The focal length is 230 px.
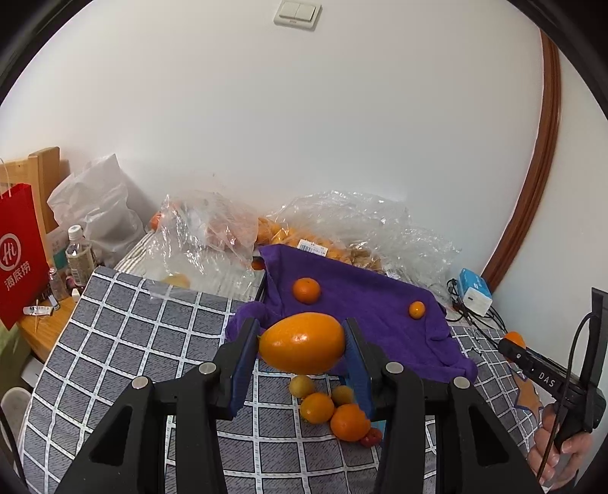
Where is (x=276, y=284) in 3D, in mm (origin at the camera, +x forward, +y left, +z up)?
(339, 35, -31)

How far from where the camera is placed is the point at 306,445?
17.6 centimetres

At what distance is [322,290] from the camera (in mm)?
388

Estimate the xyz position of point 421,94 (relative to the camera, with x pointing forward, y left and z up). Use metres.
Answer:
(0.372, -0.273, 0.381)

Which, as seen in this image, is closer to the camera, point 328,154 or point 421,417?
point 421,417

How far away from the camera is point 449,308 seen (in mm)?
467

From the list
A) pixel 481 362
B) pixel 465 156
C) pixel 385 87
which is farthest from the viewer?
pixel 465 156

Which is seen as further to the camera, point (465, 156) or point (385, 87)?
point (465, 156)

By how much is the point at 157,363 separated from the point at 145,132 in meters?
0.507

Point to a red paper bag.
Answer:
(19, 258)

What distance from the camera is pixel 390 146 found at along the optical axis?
1.456 ft

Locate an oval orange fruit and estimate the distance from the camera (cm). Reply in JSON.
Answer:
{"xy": [301, 342], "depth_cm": 9.7}

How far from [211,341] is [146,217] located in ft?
1.465

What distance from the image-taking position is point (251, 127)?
1.378ft

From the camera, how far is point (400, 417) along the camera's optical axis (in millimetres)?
50

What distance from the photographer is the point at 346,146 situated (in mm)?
447

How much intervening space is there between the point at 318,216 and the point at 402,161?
0.239m

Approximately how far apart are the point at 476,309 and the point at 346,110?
0.578m

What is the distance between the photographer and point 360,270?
1.379 feet
